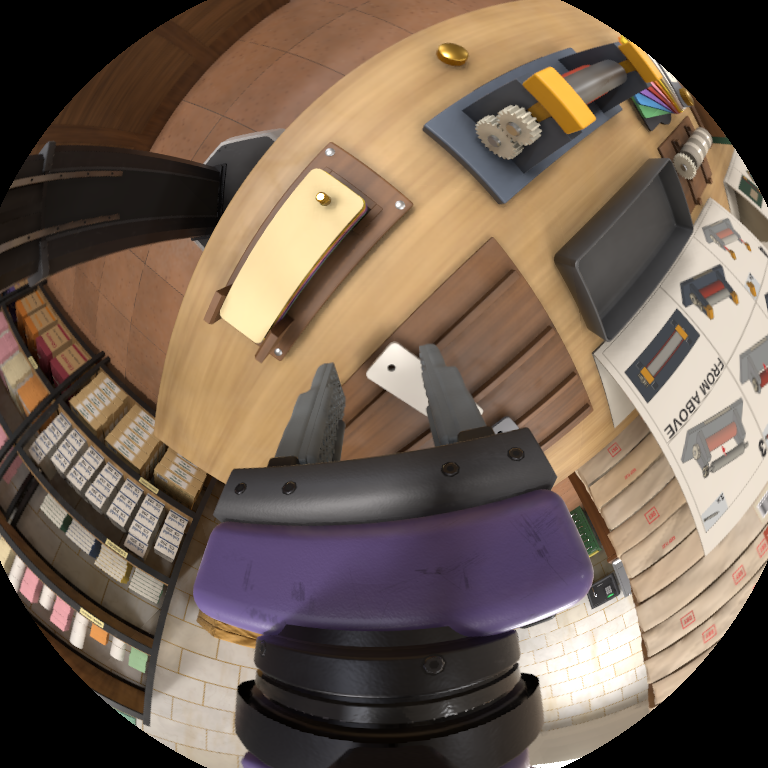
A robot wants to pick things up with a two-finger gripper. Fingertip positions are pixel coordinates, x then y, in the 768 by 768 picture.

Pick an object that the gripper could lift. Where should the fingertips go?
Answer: [[422, 48], [477, 67]]

